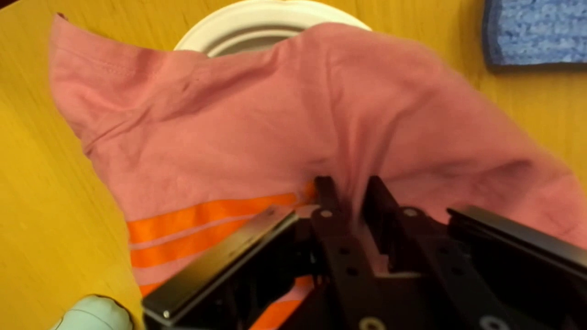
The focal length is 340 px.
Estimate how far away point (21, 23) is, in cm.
24.2
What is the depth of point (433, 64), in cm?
15.3
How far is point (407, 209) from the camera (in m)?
0.13
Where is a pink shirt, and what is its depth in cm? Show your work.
Pixel: (238, 137)
Endpoints: (87, 156), (503, 113)
Size in the image = sqrt((503 - 87)^2 + (156 - 113)^2) = 418 px
Real size: about 22.5 cm
Depth = focal length * real size / size in the image = 340 * 22.5 / 418 = 18.3 cm
